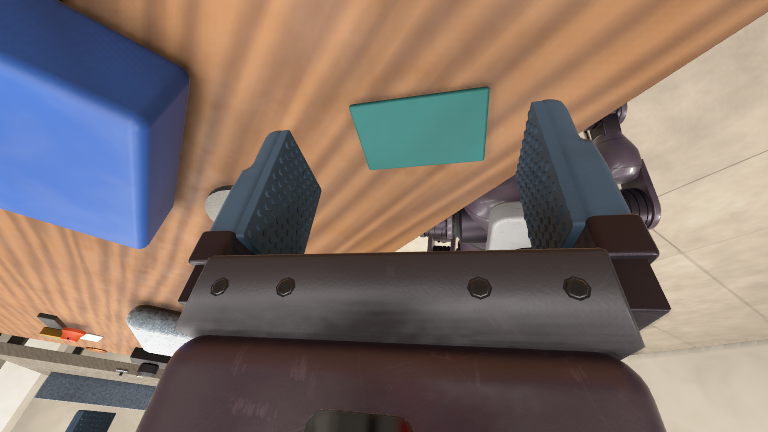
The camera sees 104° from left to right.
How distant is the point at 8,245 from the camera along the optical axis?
44.5cm

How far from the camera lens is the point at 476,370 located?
0.172 feet

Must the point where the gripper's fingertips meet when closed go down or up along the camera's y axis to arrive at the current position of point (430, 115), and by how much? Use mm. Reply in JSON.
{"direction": "up", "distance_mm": 40}

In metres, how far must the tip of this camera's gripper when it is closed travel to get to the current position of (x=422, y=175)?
0.125

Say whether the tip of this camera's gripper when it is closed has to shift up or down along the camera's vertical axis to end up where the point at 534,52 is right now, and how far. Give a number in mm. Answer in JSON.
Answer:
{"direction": "up", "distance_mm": 64}

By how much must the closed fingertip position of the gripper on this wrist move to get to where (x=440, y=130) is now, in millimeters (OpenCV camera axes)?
(29, -33, 80)

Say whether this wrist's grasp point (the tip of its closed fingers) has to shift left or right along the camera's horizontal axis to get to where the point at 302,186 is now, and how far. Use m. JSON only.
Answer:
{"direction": "left", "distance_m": 0.045}

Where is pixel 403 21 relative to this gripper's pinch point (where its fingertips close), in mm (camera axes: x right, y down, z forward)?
(1, -77, 32)

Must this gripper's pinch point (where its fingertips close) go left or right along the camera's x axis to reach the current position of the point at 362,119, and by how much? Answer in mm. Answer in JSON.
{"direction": "left", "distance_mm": 24}

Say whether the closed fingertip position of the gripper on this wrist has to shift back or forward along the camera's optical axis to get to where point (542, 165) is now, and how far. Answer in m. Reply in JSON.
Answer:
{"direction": "back", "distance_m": 0.034}

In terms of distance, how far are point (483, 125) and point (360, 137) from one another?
0.086 metres

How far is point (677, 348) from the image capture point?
9.658ft

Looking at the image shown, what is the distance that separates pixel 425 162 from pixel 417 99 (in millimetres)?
54

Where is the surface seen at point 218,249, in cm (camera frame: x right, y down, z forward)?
(-4.8, 1.0, 8.9)

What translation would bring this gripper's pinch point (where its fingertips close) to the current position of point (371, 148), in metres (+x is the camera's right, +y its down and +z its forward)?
(-0.019, -0.024, 0.099)

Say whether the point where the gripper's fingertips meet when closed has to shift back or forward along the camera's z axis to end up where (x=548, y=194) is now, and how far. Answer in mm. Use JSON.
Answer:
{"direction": "back", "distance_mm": 40}

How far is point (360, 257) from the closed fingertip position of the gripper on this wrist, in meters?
0.069

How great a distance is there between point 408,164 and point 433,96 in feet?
0.197

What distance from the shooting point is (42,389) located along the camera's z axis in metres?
2.196

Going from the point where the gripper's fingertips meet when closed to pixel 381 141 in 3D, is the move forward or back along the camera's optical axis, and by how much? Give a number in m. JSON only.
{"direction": "forward", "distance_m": 0.093}
